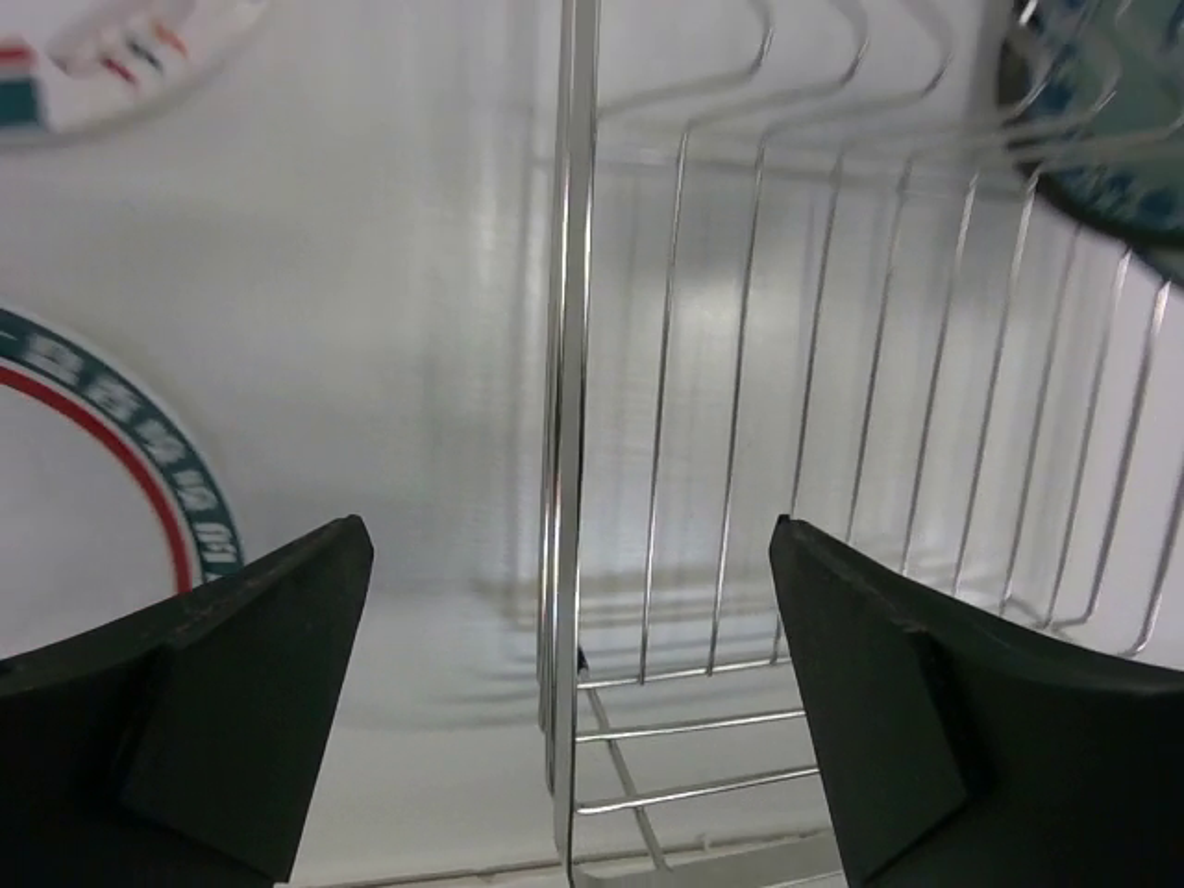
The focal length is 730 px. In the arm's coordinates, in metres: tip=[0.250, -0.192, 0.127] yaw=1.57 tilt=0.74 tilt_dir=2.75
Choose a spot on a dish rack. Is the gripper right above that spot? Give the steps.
Dish rack: at (827, 319)
Going straight down, the gripper lands at: (466, 432)
Gap right in the picture ~ 0.150 m
Gap up in the picture ~ 0.039 m
Picture right, in the arm's axes = (cos(yaw), sin(yaw)) = (cos(1.57), sin(1.57)) = (0.001, 1.000)
Picture up, in the arm's axes = (-sin(yaw), cos(yaw)) = (-1.000, 0.001)
Move = gap right * picture right + gap up * picture up = 0.150 * (0.001, 1.000) + 0.039 * (-1.000, 0.001) = (-0.039, 0.150) m
New position = tip + move = (0.250, -0.192) + (-0.039, 0.150) = (0.211, -0.042) m
Length of the move = sqrt((-0.039)**2 + 0.150**2) = 0.155 m
Lined up (within 0.02 m)? 0.155 >= 0.02, so no
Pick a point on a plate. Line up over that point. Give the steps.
Plate: at (117, 522)
Going straight down, the gripper lands at: (466, 432)
Gap right in the picture ~ -0.115 m
Gap up in the picture ~ -0.022 m
Picture right, in the arm's axes = (cos(yaw), sin(yaw)) = (cos(1.57), sin(1.57)) = (0.001, 1.000)
Picture up, in the arm's axes = (-sin(yaw), cos(yaw)) = (-1.000, 0.001)
Move = gap right * picture right + gap up * picture up = -0.115 * (0.001, 1.000) + (-0.022) * (-1.000, 0.001) = (0.022, -0.115) m
New position = tip + move = (0.250, -0.192) + (0.022, -0.115) = (0.272, -0.307) m
Length of the move = sqrt(0.022**2 + (-0.115)**2) = 0.117 m
Lined up before moving (within 0.02 m)? 0.117 >= 0.02, so no
